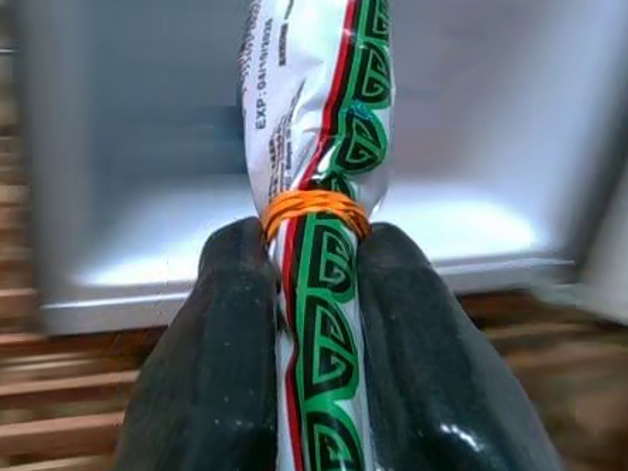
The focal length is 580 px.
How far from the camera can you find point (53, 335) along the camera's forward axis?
0.345m

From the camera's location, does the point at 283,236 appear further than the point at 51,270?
No

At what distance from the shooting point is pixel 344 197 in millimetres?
90

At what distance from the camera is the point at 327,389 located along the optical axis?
7.0 centimetres

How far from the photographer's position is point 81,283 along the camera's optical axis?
343mm

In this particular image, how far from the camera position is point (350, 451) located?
0.221ft

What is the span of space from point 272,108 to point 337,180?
0.021m

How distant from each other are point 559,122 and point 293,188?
0.420 m

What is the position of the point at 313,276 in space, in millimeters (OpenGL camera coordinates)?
(0, -5, -77)

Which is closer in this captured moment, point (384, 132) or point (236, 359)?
point (236, 359)

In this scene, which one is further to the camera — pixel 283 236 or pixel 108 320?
pixel 108 320

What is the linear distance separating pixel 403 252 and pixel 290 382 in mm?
24

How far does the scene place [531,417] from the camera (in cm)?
6.4

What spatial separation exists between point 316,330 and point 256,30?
0.219 feet

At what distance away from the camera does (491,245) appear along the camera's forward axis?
0.446 metres

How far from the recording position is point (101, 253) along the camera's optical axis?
1.159ft

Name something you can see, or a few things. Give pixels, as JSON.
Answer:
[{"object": "orange rubber band", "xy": [316, 208]}]

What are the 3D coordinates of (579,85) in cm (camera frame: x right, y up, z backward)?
(19.8, 11.3, -43.9)
